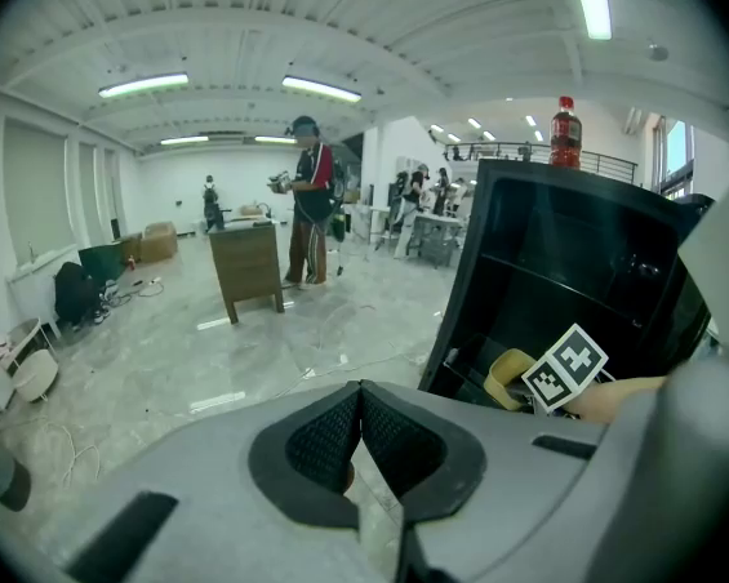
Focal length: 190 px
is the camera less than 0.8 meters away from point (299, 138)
no
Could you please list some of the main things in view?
Bottle, black cabinet, wooden furniture, people, gripper
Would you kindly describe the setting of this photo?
A bright indoor workspace with a shiny floor
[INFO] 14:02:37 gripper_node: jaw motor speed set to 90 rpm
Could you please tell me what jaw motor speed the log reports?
90 rpm
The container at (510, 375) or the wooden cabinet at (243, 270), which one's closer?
Of the wooden cabinet at (243, 270) and the container at (510, 375), nearest the camera position is the container.
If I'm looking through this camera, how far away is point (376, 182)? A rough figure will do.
From the viewpoint of this photo, point (376, 182) is 3.6 meters away.
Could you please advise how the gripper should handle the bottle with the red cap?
Grasp its sides gently and keep it upright
